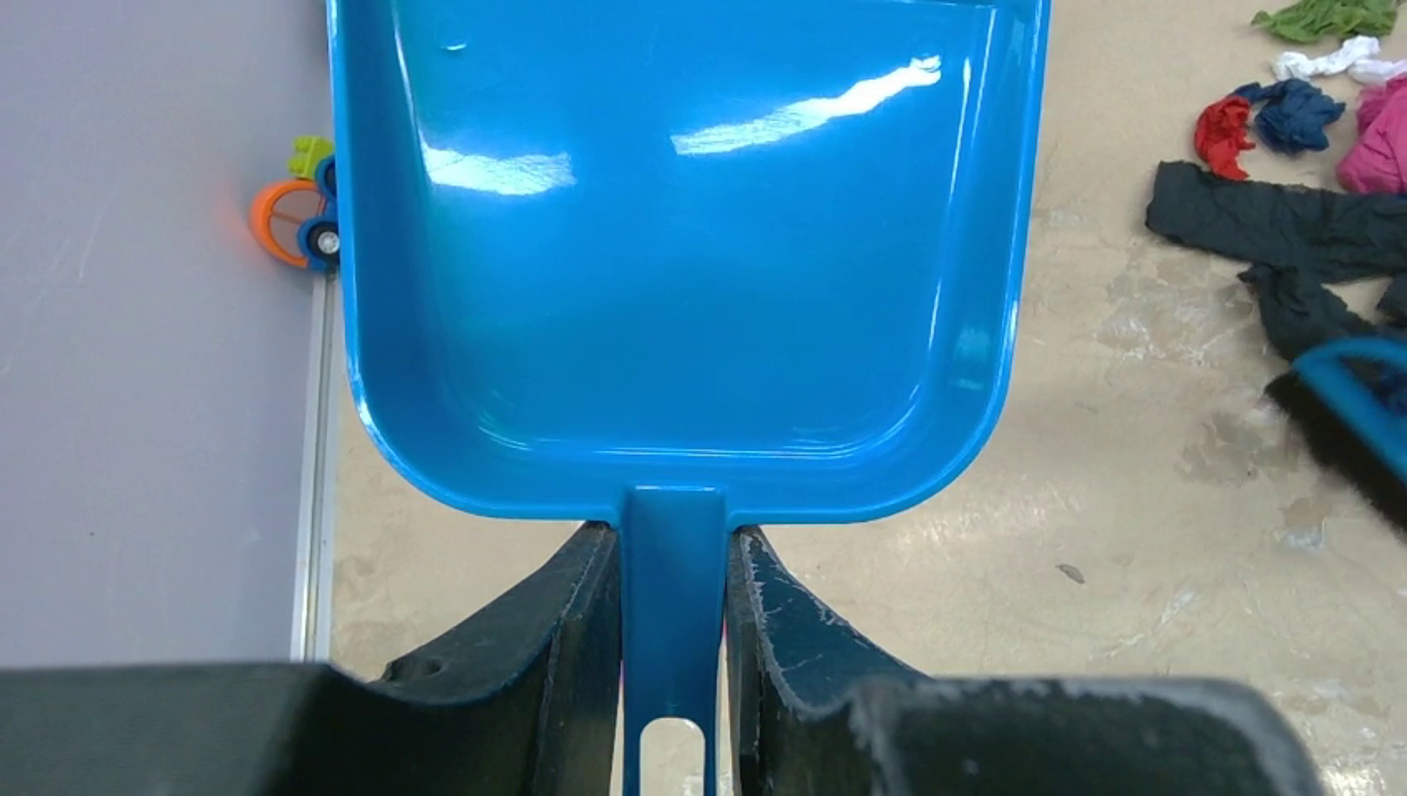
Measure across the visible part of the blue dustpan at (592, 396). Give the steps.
Actual span ≈ 11.0 cm
Edges: (355, 396), (1002, 396)
Apparent span = 1002 − 355 = 647 px
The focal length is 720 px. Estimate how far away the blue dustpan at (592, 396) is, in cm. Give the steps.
Distance from the camera = focal length × actual span ÷ apparent span = 720 × 11.0 ÷ 647 = 12.2 cm
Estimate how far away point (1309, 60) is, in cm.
42.0
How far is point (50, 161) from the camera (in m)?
0.391
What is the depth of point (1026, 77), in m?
0.117
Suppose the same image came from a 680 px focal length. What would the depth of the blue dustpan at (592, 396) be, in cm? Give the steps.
Distance from the camera = focal length × actual span ÷ apparent span = 680 × 11.0 ÷ 647 = 11.6 cm
